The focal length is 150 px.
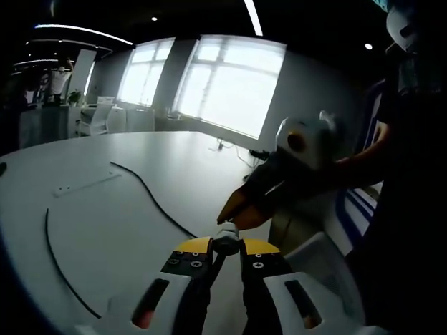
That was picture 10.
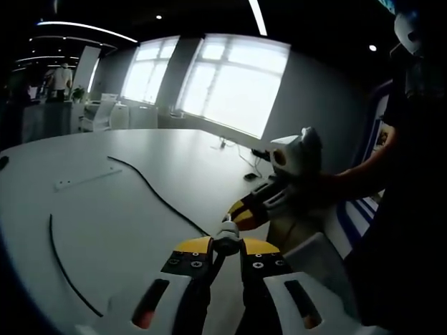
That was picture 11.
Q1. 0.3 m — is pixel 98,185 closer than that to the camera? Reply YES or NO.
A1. NO

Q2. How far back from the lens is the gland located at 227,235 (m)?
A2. 0.11

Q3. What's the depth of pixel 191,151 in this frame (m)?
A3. 1.04

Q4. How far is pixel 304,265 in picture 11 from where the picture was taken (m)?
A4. 0.24

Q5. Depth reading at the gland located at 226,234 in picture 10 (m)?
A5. 0.11

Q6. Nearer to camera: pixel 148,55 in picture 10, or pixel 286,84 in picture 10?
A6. pixel 286,84 in picture 10

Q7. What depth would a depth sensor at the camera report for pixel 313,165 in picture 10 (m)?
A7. 0.16

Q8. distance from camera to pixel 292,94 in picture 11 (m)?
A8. 2.00

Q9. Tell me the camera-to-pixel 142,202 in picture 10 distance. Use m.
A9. 0.42

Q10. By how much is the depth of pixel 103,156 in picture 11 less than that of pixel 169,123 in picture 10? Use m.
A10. 1.93

